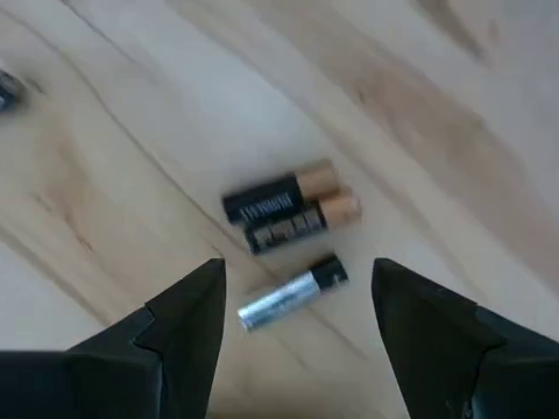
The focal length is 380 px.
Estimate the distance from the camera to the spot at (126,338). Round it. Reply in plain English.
0.06 metres.
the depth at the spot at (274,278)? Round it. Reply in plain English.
The depth is 0.17 metres.
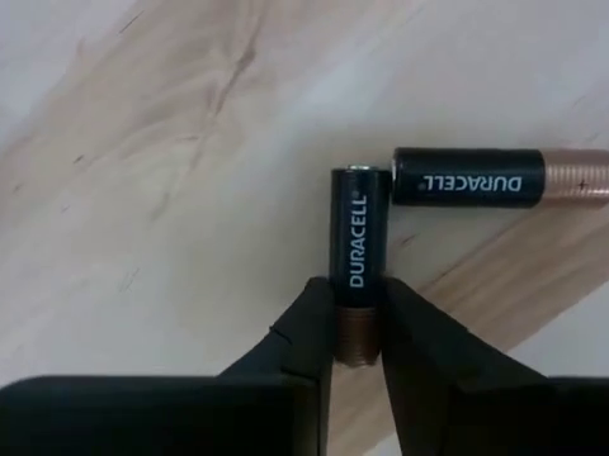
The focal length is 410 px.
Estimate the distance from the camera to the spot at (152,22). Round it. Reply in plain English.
0.09 metres.
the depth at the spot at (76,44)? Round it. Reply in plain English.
The depth is 0.09 metres.
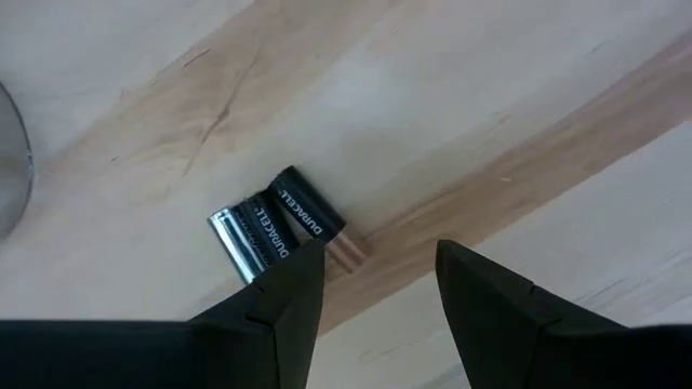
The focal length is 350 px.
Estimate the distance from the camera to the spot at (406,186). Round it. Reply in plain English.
0.15 metres.
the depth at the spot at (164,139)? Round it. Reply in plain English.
The depth is 0.15 metres.
